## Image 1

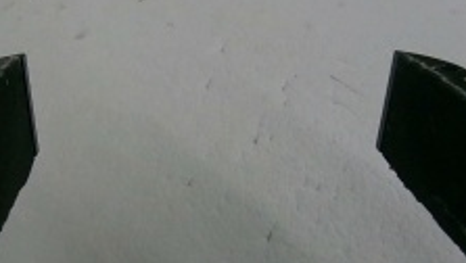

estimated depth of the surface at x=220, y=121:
157 millimetres.
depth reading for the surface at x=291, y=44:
182 millimetres.
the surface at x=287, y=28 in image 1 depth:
187 millimetres.
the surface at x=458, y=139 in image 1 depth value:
88 millimetres.
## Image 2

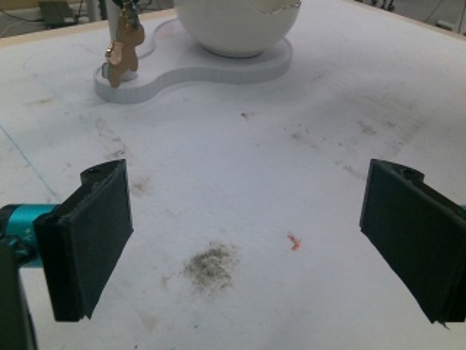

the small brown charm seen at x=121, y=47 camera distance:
255 millimetres.
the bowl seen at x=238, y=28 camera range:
308 millimetres.
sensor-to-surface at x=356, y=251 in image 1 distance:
140 millimetres.
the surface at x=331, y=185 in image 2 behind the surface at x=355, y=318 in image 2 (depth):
73 millimetres.
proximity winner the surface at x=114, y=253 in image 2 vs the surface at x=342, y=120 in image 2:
The surface at x=114, y=253 in image 2.
